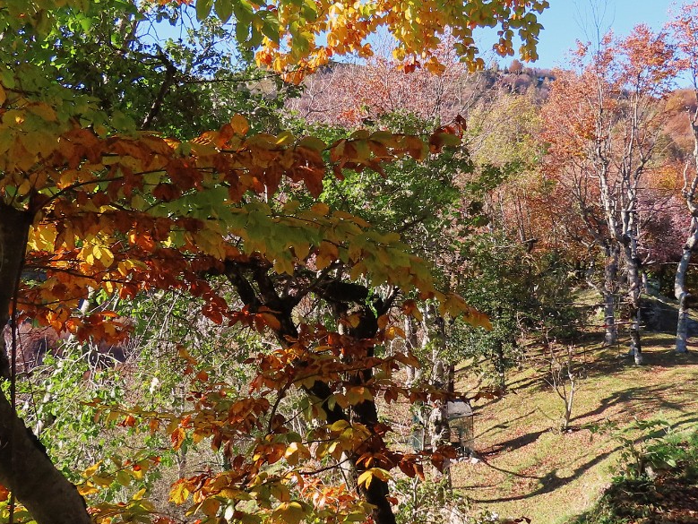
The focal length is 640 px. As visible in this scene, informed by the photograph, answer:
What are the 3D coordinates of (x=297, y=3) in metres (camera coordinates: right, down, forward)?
(-0.26, -1.32, 3.19)

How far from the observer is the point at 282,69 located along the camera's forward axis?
6.73 metres

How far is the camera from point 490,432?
15.2 metres

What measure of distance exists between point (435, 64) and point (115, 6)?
3.80 meters

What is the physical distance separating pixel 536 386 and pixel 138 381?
1214cm

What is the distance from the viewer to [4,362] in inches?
83.6

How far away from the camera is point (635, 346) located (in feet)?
54.5

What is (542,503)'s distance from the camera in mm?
10373

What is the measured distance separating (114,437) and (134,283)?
4672mm

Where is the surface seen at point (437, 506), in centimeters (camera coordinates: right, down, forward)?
(103, 279, 746)

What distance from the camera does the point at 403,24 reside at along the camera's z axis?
20.9 feet

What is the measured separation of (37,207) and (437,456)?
8.52ft

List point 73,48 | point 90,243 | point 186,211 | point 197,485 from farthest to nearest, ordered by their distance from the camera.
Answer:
point 73,48
point 197,485
point 90,243
point 186,211

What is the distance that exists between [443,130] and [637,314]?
1605cm

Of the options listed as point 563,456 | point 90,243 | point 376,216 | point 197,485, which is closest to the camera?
point 90,243

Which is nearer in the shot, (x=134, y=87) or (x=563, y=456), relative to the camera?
(x=134, y=87)

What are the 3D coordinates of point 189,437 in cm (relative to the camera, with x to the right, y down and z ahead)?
(-99, 109, 410)

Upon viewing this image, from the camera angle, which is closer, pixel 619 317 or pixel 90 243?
pixel 90 243

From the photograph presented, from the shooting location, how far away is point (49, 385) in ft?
20.9

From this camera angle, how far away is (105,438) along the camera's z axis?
8.18 metres

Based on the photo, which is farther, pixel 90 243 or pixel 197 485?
pixel 197 485

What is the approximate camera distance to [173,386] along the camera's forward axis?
23.1ft

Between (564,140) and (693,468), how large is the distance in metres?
13.7
